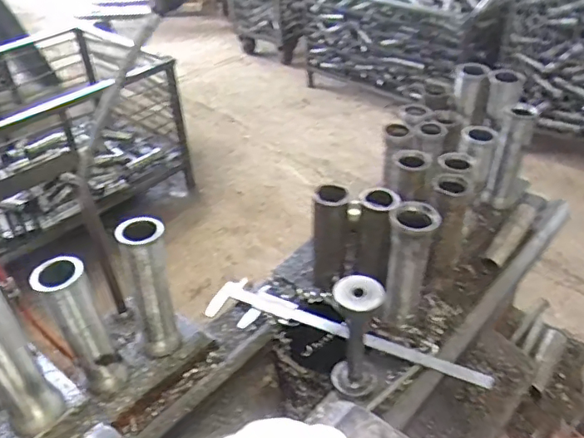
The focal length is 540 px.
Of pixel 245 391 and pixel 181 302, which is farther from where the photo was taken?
pixel 181 302

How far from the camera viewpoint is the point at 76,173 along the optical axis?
2.081 m

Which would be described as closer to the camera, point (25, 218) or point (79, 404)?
point (79, 404)

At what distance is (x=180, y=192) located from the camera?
97.66 inches

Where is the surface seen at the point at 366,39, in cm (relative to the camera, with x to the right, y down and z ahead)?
(35.9, -86.7, 260.9)

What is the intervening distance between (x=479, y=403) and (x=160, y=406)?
42.9cm

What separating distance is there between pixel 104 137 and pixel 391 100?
1.401 metres

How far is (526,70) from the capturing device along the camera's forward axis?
231.2 centimetres

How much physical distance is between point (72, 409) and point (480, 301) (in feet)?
1.865

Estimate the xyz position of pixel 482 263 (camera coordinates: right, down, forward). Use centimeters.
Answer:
(29.7, 6.9, 84.0)

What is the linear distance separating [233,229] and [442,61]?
1.197 m

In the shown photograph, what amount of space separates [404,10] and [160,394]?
2.071m

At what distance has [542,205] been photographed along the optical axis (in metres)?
0.937

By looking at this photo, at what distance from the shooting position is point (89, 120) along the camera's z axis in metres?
2.391

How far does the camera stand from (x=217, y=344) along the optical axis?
0.761 meters

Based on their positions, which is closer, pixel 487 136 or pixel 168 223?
pixel 487 136

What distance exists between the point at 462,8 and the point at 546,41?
35.6cm

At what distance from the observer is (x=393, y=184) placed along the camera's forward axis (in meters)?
0.821

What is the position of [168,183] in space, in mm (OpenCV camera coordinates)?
(-570, -165, 2495)

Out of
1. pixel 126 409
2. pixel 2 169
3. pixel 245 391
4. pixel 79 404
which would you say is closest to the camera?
pixel 79 404

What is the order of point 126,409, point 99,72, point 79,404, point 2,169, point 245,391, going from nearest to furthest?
point 79,404 → point 126,409 → point 245,391 → point 2,169 → point 99,72

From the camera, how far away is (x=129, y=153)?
244.1 centimetres

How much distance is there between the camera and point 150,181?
7.765 feet
